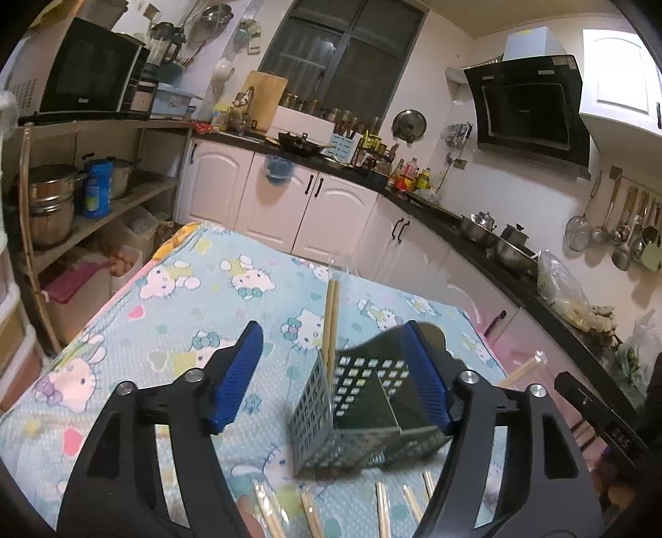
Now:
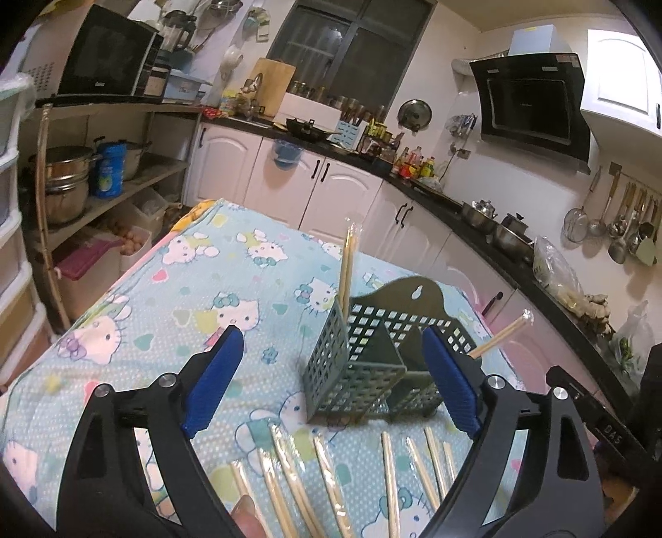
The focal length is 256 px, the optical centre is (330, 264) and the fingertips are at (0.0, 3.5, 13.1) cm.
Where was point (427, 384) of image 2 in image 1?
[426, 436]
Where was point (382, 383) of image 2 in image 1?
[375, 443]
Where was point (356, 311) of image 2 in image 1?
[345, 363]
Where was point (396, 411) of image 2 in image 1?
[392, 459]
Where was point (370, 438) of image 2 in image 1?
[362, 489]
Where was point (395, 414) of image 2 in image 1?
[391, 462]
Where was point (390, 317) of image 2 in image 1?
[384, 366]
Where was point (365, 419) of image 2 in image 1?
[358, 469]
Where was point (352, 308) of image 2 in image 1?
[339, 361]
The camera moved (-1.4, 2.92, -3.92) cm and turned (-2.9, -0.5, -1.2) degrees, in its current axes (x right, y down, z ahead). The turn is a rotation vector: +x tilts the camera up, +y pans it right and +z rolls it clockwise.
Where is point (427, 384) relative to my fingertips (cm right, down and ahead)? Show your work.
Match in image 1: (426, 436)
Lens distortion: too large to triangulate
Depth by eye ~ 23.7 cm
Right of the camera ~ 10.3 cm
Down from the camera ~ 12.8 cm
Offset = (right, down, depth) - fingertips = (10.3, 12.8, 23.7) - (0.0, 3.5, 13.1) = (10.3, 9.3, 10.6) cm
If I closed now, would that point be between the fingertips? no
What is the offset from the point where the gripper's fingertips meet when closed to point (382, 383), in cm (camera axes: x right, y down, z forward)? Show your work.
Match in image 1: (375, 443)
Lens distortion: too large to triangulate
Depth by eye ~ 21.8 cm
Right of the camera ~ 4.9 cm
Down from the camera ~ 11.2 cm
Offset = (right, down, depth) - fingertips = (4.9, 11.2, 21.8) - (0.0, 3.5, 13.1) = (4.9, 7.7, 8.7) cm
If I closed now, would that point be between the fingertips? no
